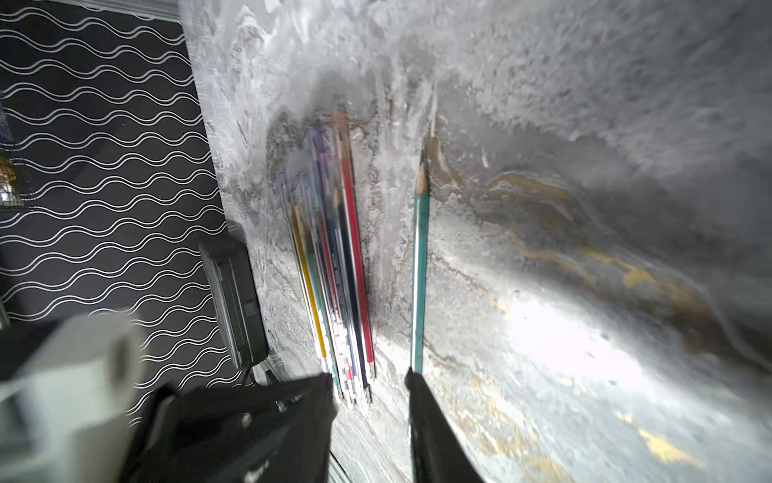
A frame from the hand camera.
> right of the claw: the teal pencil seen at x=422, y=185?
Yes.
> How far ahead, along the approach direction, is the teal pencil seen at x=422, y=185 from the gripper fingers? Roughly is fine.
Around 8 cm forward.
